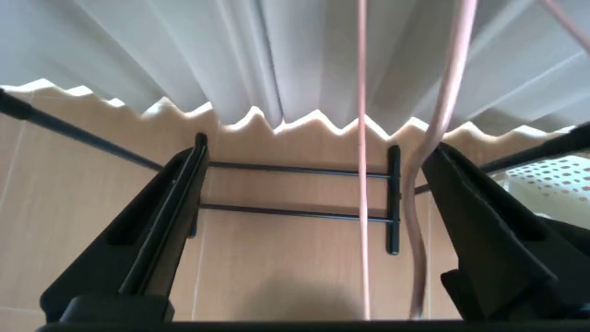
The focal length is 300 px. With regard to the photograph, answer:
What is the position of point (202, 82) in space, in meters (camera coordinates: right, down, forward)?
(-0.269, -0.254, 0.895)

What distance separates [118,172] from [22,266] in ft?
1.58

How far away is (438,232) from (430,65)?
0.65 meters

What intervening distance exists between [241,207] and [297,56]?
2.054 feet

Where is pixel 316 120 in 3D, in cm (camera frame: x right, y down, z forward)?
(9.6, -18.4, 118.2)

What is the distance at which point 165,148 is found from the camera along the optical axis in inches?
47.01

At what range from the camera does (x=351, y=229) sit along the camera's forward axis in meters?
1.09

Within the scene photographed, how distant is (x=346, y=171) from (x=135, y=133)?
0.86 metres

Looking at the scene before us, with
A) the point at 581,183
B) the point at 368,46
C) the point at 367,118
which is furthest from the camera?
the point at 367,118

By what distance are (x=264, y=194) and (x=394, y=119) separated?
53.2cm

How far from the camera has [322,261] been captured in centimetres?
106.5

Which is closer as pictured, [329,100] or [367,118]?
[329,100]

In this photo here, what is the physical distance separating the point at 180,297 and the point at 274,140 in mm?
670

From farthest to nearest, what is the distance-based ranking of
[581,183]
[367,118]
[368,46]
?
[367,118], [581,183], [368,46]

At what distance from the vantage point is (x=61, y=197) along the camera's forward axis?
1159 mm

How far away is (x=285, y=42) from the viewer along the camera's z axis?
647 millimetres

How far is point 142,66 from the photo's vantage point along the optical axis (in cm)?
85.8

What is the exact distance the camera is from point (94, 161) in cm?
118.8

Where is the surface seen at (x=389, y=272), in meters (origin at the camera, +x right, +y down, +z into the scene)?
(0.340, 0.369, 1.044)

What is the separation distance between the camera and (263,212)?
1.11 m

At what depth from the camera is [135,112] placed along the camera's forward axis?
4.028 feet

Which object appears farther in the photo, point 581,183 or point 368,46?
point 581,183

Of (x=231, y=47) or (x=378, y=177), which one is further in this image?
(x=378, y=177)
